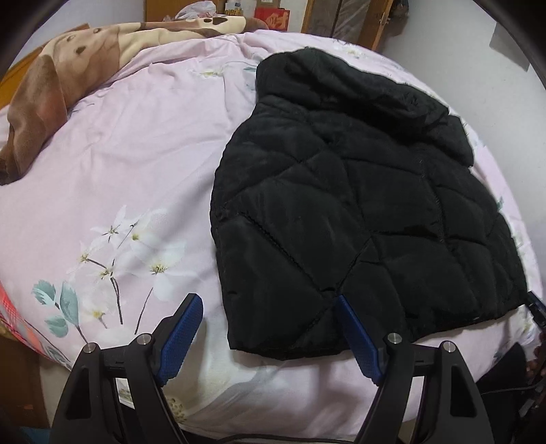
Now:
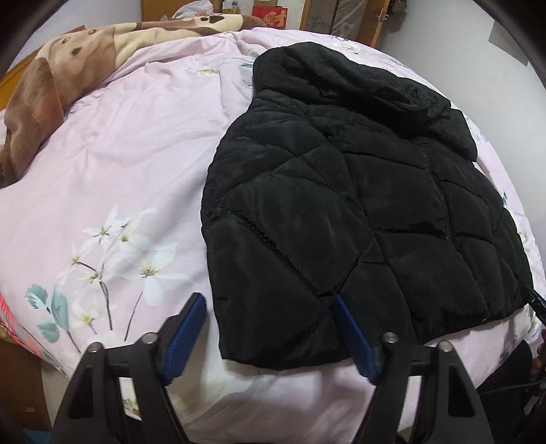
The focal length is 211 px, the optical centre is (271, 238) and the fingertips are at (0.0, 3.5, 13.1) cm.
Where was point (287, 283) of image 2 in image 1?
[291, 279]
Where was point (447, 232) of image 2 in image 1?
[440, 235]
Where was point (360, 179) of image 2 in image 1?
[359, 185]
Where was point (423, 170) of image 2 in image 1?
[419, 175]
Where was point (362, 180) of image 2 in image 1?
[360, 185]
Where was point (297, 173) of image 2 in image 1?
[299, 178]
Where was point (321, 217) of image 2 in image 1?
[322, 220]
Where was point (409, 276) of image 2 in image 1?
[403, 276]
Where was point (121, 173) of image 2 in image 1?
[128, 174]
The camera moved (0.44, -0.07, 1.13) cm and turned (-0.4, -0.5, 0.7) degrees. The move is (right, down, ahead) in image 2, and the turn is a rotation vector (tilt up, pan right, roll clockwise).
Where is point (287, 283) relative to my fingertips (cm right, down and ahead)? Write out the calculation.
Match in image 1: (291, 279)
Lens distortion: small
Without the rotation = (291, 279) rotated by (0.4, 0.5, -0.7) degrees = (293, 277)
Disparity in x = 293 - 287 = 6 px, too small to triangulate
Depth ≈ 11.2 cm
Right of the camera = (x - centre x) × depth / focal length = (287 - 271) × 11.2 / 211 = 0.8 cm
Down from the camera = (y - centre y) × depth / focal length = (283 - 238) × 11.2 / 211 = 2.4 cm
Offset = (right, down, depth) - fingertips = (0.8, 2.4, 11.2) - (0.0, 3.5, 13.1) = (0.8, -1.1, -1.9) cm
Between the fingers? maybe
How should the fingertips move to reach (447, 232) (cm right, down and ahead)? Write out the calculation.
Match in image 1: (440, 235)
Lens distortion: too large to triangulate
Depth ≈ 16.6 cm
Right of the camera ≈ 18.8 cm
Down from the camera ≈ -0.6 cm
Offset = (right, down, depth) - fingertips = (18.8, -0.6, 16.6) - (0.0, 3.5, 13.1) = (18.8, -4.1, 3.5) cm
Between the fingers? no
